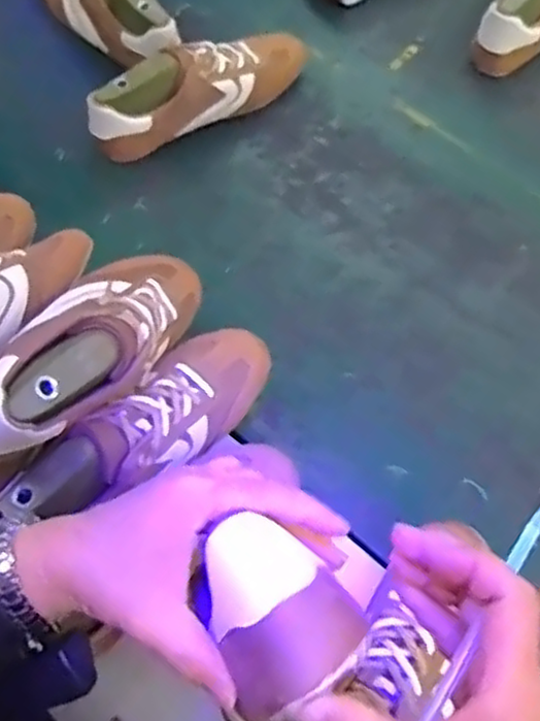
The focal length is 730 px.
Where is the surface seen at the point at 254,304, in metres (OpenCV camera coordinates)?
(-0.016, -0.057, 0.733)

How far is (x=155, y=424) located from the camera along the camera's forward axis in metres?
0.56

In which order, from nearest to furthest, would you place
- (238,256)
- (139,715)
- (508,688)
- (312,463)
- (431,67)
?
1. (508,688)
2. (139,715)
3. (312,463)
4. (238,256)
5. (431,67)

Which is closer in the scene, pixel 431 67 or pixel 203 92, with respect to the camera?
pixel 203 92

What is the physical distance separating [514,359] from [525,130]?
28.5cm

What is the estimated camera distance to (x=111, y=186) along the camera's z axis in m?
0.80

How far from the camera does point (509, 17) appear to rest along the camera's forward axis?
81.2 cm

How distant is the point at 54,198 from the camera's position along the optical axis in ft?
2.60

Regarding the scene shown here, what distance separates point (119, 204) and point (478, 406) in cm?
43.3

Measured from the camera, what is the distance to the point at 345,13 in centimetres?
92.4

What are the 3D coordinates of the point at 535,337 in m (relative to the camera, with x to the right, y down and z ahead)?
(0.266, -0.024, 0.740)

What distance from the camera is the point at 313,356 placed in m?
0.71

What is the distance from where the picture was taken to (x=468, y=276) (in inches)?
29.77

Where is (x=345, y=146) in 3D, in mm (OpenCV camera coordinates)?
(85, -241, 815)

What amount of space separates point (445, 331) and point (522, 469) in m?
0.15

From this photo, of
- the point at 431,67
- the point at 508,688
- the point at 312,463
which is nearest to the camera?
the point at 508,688

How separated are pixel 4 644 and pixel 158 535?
10.5 centimetres

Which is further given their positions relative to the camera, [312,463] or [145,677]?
[312,463]

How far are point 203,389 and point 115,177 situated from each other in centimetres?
33.3

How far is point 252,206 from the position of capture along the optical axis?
2.566 feet

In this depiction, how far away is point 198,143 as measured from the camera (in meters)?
0.83

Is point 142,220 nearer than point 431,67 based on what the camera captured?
Yes

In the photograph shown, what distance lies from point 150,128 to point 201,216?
4.46 inches
